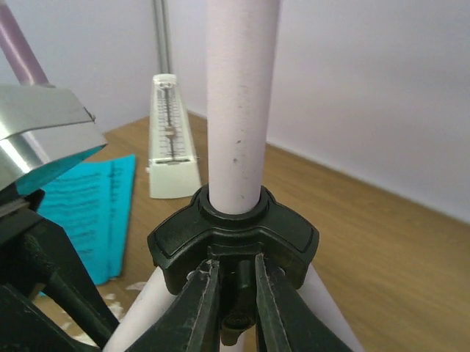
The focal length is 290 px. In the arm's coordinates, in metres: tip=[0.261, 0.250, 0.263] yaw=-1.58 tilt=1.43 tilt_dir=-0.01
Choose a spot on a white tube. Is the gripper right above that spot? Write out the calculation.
White tube: pixel (242, 26)
Where the gripper would land: (237, 275)
Error right in the picture: about -0.003 m
Error up in the picture: about 0.014 m
Picture right, in the arm's axes = (cos(yaw), sin(yaw)) = (cos(-1.58), sin(-1.58)) = (-0.009, -1.000)
Picture up, in the arm's axes = (-sin(yaw), cos(yaw)) = (1.000, -0.009)
Move = error right * picture right + error up * picture up = -0.003 * (-0.009, -1.000) + 0.014 * (1.000, -0.009) = (0.014, 0.003) m
Target = tip + move = (0.261, 0.250) + (0.014, 0.003) = (0.275, 0.253) m
Distance to move = sqrt(0.014^2 + 0.003^2) = 0.014 m
Lined up (within 0.02 m)? 0.014 < 0.02, so yes
